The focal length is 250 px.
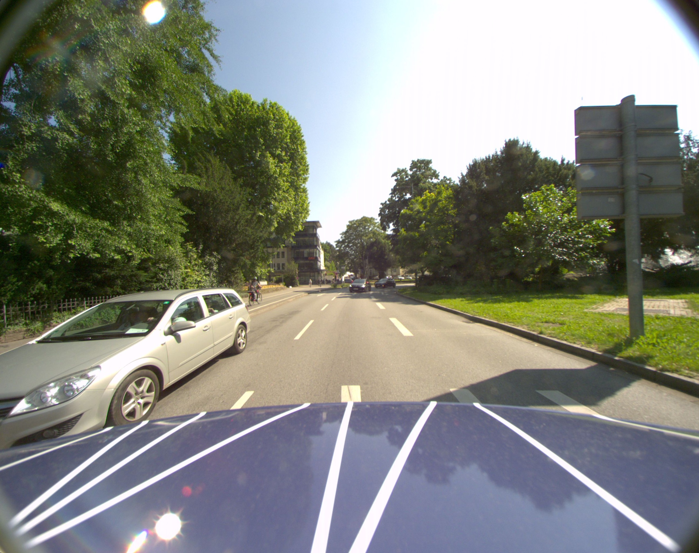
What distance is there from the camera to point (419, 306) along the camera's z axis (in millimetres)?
13898

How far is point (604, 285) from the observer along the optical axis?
1513 cm

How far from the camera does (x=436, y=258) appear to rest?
2080cm

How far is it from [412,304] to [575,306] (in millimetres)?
7509

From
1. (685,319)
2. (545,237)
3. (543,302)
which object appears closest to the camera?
(685,319)

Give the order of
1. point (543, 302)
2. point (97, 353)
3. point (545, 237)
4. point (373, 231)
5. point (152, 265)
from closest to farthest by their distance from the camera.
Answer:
point (97, 353) → point (543, 302) → point (152, 265) → point (545, 237) → point (373, 231)

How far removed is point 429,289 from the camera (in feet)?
64.1

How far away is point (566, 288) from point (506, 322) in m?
12.7

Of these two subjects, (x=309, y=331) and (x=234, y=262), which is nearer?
(x=309, y=331)

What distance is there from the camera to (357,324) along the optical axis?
28.9 feet

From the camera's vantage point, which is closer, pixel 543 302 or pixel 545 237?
pixel 543 302

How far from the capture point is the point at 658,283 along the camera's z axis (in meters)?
14.7

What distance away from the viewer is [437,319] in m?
9.65

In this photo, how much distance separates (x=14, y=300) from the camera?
6.84m

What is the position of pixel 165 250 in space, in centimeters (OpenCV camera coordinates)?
(-997, -154, 1318)

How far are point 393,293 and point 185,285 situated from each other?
60.8 feet

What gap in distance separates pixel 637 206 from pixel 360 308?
423 inches

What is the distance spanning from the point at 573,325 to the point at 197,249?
20139mm

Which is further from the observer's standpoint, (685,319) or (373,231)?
(373,231)

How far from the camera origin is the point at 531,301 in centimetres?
1135

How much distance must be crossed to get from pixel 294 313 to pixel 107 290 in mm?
8039

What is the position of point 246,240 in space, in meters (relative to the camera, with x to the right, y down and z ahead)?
(-7.80, -2.86, 18.28)

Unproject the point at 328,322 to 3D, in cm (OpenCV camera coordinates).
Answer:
(-86, 167, 950)
